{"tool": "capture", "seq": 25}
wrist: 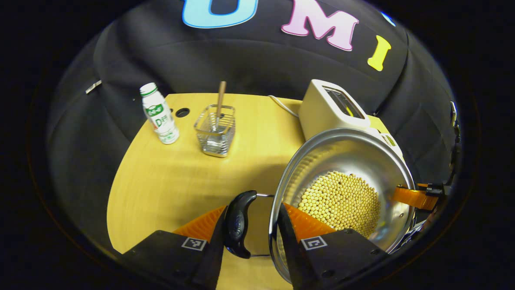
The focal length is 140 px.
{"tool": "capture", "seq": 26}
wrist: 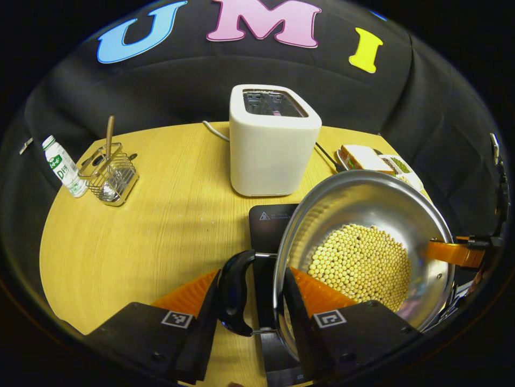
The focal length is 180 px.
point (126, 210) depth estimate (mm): 236
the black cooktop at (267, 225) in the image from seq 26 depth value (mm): 208
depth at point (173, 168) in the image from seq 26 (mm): 308
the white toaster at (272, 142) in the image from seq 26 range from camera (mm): 189
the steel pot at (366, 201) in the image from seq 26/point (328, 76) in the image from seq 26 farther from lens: point (328, 76) in the image from seq 26
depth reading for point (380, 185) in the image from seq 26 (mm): 178
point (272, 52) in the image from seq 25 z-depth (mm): 396
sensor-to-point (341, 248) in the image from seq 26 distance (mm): 180
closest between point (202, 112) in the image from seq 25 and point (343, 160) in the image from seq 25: point (343, 160) in the image from seq 25
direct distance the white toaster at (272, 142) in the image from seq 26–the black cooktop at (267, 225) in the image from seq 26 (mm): 113
